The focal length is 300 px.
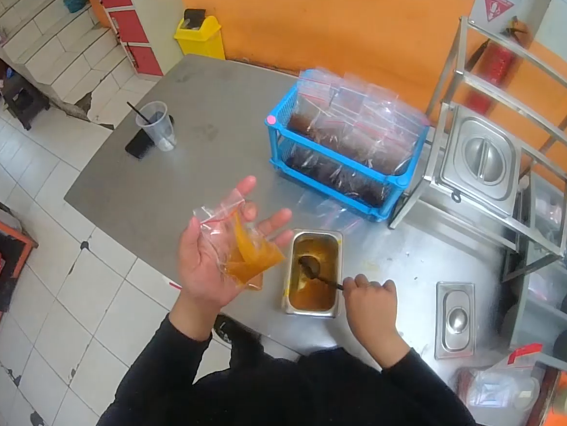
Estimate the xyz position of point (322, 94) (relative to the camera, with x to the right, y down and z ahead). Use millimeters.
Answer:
(84, -249, 594)

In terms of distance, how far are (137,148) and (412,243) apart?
793mm

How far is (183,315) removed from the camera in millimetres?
312

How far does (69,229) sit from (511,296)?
2220 millimetres

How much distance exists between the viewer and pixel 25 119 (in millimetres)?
1890

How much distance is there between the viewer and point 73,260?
1.479m

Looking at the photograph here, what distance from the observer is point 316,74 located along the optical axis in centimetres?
61.1

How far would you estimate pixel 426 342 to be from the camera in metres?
0.560

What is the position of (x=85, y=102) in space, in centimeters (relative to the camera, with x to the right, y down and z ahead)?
(-153.7, -87.7, 184.2)

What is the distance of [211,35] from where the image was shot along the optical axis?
1.769 meters

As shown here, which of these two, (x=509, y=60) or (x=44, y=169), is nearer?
(x=509, y=60)

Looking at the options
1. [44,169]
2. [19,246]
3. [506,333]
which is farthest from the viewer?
[44,169]

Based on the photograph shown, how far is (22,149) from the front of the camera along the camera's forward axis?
182.5 cm

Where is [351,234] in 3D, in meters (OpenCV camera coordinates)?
(0.159, 0.049, 0.684)

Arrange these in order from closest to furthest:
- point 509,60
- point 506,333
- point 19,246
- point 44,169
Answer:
point 506,333 < point 509,60 < point 19,246 < point 44,169

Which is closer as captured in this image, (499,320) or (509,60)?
(499,320)

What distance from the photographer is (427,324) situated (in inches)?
22.71

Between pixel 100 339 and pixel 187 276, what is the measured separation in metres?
1.482

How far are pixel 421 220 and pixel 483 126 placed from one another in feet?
0.965

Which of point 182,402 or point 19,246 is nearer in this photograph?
point 182,402

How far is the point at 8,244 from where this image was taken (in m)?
1.308

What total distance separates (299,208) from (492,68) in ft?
4.271

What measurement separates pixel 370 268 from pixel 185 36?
1.930m
